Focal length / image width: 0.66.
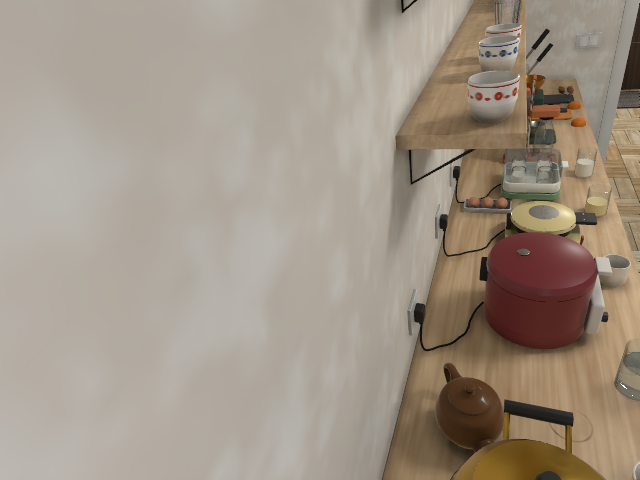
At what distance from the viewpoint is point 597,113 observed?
2845 mm

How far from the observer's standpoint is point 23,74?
18.0 centimetres

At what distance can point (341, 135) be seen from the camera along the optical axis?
53.4cm

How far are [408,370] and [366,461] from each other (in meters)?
0.37

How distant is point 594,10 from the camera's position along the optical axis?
100.37 inches

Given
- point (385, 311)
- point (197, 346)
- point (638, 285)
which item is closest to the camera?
point (197, 346)

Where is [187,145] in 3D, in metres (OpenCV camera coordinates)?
(-0.085, -0.061, 0.277)

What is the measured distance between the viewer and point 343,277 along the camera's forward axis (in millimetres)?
580

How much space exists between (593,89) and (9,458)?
11.110ft

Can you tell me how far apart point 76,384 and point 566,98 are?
285.5cm

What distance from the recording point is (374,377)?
0.78 m

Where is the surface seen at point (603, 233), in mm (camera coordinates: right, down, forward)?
(946, -22, 1433)

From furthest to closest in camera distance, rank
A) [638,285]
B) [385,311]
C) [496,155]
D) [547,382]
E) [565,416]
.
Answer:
[496,155] → [638,285] → [547,382] → [385,311] → [565,416]

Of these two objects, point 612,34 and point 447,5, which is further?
point 612,34

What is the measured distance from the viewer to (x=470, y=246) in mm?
1491

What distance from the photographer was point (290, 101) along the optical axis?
0.40 metres

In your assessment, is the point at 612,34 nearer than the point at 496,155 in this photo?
No

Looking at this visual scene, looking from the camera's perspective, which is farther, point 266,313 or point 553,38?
point 553,38

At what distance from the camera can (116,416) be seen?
23.9cm

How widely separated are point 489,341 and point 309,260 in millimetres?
850

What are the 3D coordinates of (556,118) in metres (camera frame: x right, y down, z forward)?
(1.239, -0.636, 2.251)

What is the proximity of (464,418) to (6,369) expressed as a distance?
2.786 feet

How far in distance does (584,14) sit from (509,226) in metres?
1.98
